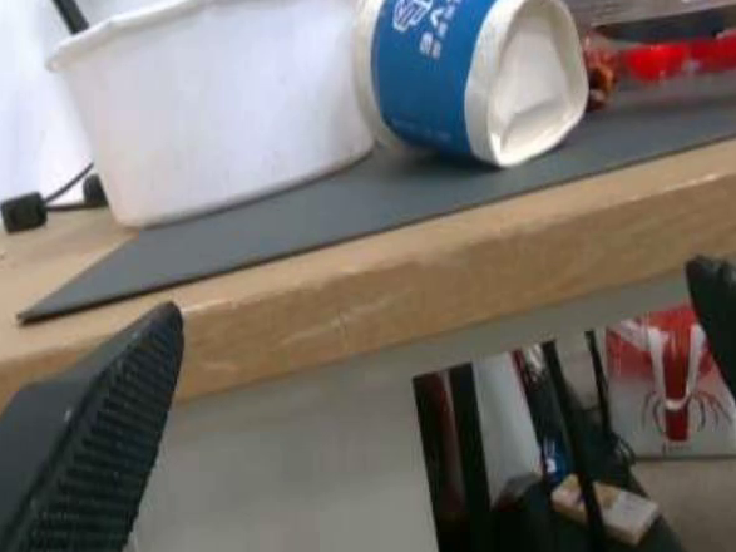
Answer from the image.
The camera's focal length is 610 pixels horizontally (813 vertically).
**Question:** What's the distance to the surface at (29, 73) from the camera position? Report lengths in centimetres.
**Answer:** Roughly 80.3 cm

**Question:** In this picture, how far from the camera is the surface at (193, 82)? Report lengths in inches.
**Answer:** Roughly 13.2 in

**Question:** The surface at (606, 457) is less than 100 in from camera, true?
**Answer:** Yes

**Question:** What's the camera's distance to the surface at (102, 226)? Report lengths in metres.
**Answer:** Roughly 0.441 m

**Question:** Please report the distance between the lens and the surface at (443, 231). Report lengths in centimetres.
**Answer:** Roughly 20.4 cm

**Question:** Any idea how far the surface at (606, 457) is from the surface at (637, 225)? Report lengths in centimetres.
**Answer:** Roughly 126.3 cm

